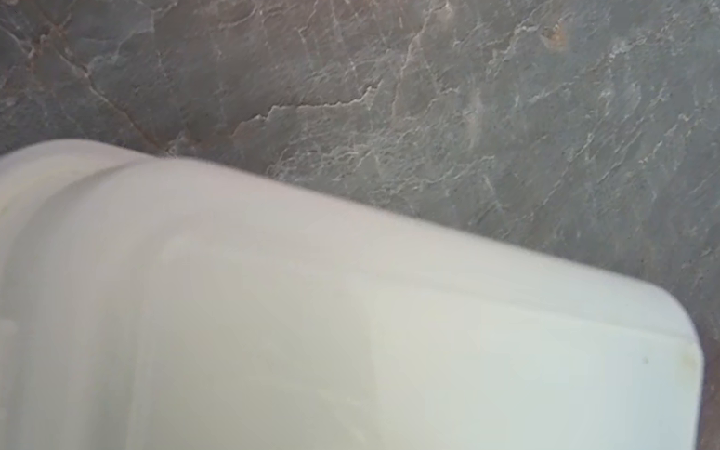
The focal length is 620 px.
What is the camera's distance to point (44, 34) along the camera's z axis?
0.177 meters

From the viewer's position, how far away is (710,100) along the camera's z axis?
0.478 meters

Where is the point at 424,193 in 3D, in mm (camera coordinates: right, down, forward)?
(24, -12, 292)

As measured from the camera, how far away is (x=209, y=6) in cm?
21.9

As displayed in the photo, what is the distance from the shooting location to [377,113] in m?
0.274

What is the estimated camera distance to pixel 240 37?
22.7 cm

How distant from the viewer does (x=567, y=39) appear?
370mm

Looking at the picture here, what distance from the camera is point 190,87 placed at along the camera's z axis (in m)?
0.212

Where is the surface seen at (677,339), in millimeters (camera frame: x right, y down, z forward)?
(63, 23, 151)

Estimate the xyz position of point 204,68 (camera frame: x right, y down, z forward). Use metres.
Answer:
(-0.055, -0.051, 0.216)

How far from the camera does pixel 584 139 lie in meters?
0.378

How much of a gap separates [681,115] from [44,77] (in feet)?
1.289

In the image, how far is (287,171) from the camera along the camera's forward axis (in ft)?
0.786
